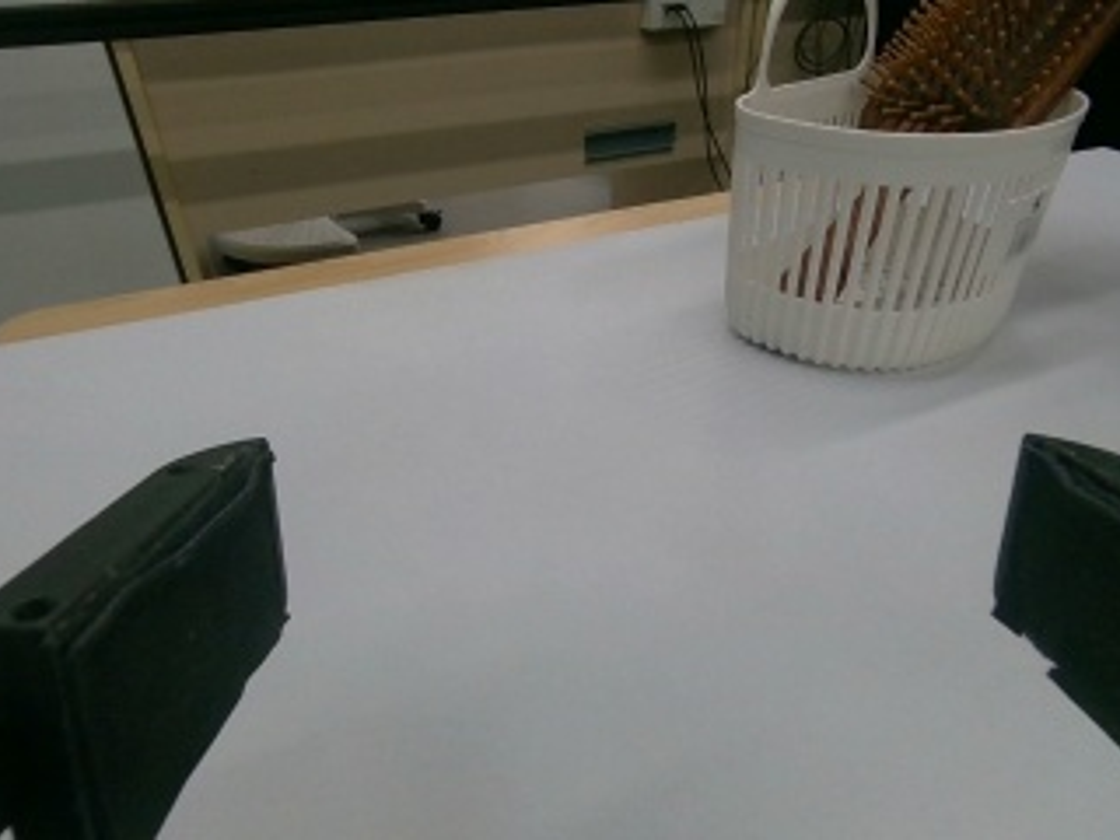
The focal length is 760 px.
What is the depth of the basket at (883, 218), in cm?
30.8
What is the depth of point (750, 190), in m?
0.304
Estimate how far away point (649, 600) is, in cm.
22.4
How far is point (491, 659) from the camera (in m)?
0.208
